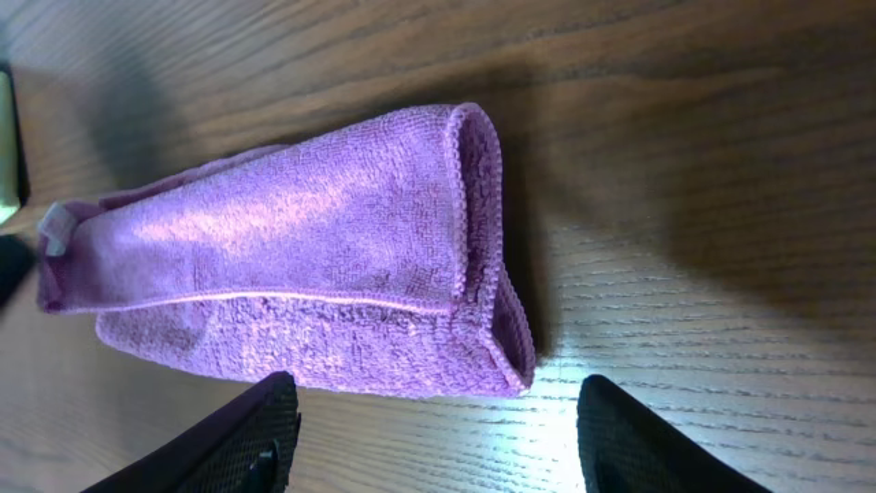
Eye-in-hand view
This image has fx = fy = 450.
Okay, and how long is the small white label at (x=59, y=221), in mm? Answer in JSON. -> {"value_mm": 30}
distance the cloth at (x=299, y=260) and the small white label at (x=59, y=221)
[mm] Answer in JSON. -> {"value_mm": 187}
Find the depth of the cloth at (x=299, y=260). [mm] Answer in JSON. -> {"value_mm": 180}
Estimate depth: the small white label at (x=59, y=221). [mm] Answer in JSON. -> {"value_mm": 260}
